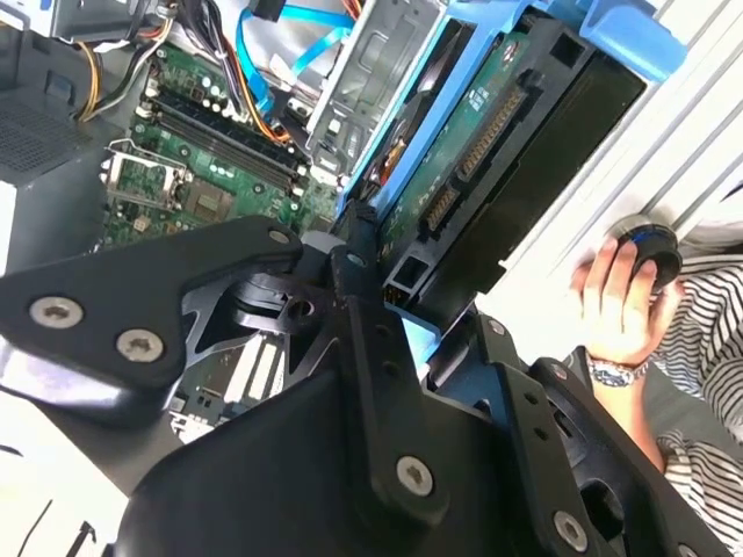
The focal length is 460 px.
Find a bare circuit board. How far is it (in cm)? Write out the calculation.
Location: (442, 159)
Edges: (383, 262), (525, 36)
Span in the image = √((525 - 383)² + (262 - 36)²) = 267 px
Physical span ≈ 6.4 cm
Distance from the camera = focal length × physical span / span in the image = 460 × 6.4 / 267 = 11.0 cm
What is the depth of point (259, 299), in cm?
10.8
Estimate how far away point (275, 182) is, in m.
0.44
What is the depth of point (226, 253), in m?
0.10
